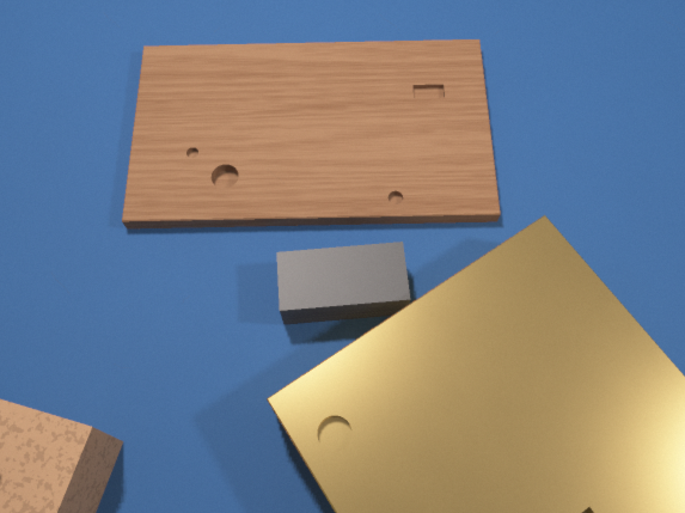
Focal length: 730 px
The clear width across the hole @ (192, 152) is 0.2 inches.
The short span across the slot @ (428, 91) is 0.3 inches.
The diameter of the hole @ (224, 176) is 0.5 inches.
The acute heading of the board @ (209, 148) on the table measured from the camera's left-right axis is 1 deg.
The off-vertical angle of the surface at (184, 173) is 90 deg.
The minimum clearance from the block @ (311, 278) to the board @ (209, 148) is 0.7 inches.
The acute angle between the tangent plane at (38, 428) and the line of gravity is 90 deg.
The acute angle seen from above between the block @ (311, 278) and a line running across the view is 5 deg.
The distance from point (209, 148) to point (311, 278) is 3.5 inches.
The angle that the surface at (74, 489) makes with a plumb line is 0 deg.
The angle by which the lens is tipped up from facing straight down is 21 deg.
